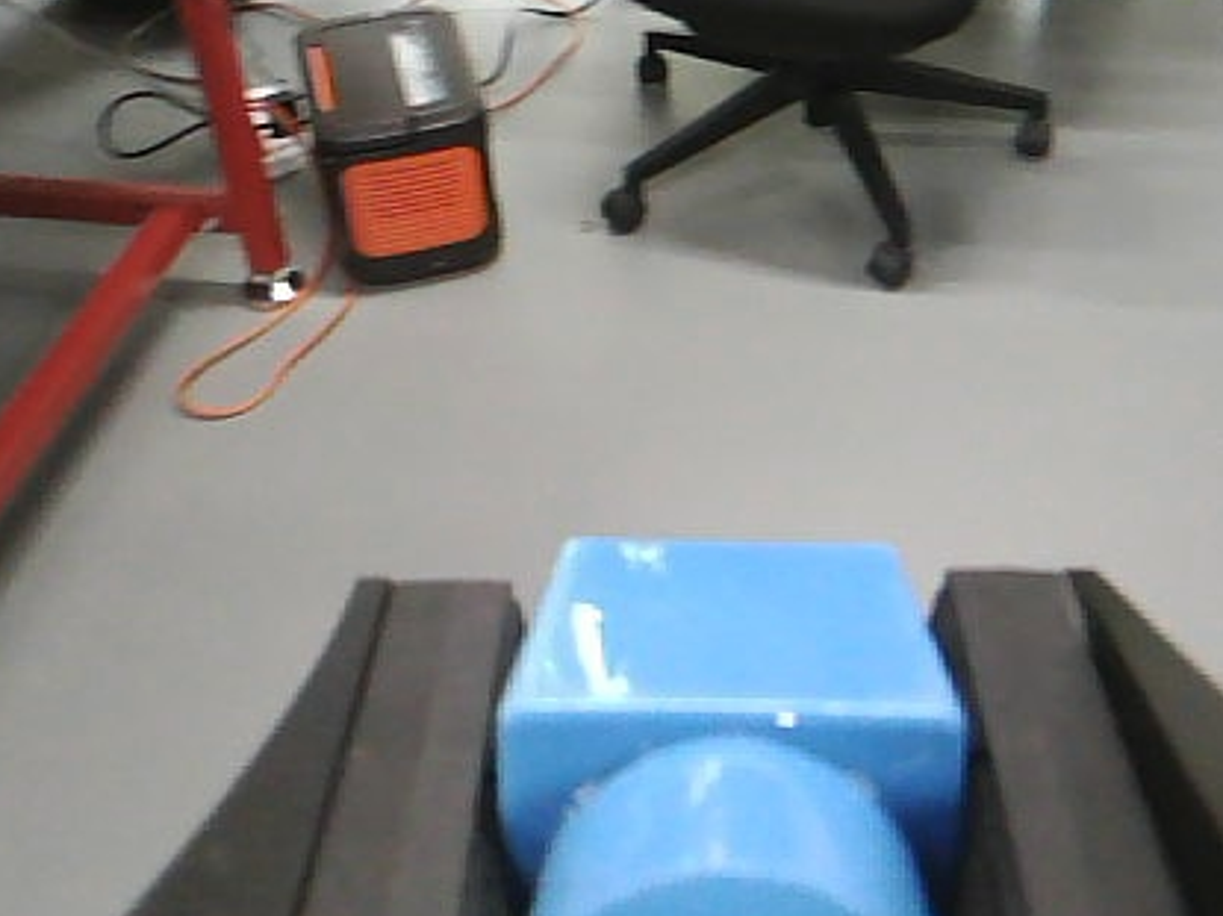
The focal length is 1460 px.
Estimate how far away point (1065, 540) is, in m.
1.551
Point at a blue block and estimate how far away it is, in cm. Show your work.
Position in the image: (723, 764)
Endpoints: (537, 889), (923, 889)
Apparent span = 923 - 537 = 386 px
Actual span: about 2.3 cm
Depth = focal length * actual span / apparent span = 1460 * 2.3 / 386 = 8.7 cm
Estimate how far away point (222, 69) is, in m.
1.670
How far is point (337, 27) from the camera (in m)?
1.936
